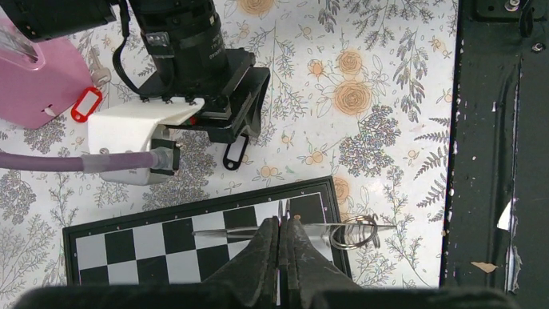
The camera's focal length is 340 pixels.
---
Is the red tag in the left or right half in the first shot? left
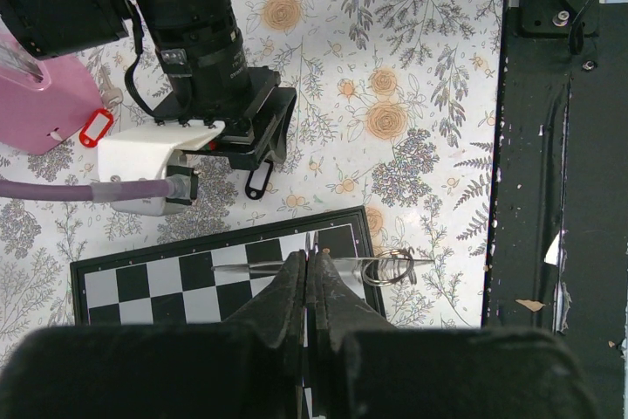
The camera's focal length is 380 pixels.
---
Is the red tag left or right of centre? left
